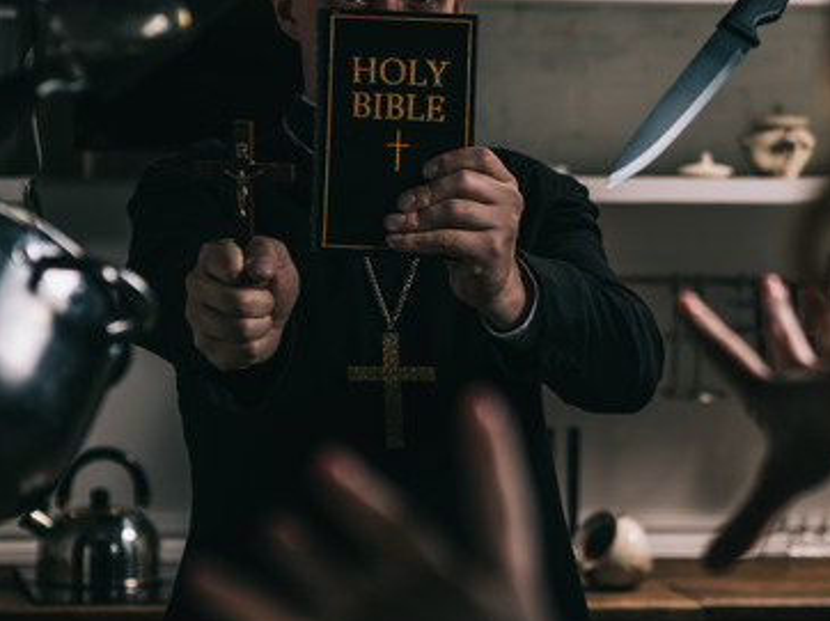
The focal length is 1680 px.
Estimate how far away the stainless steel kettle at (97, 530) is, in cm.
267.6
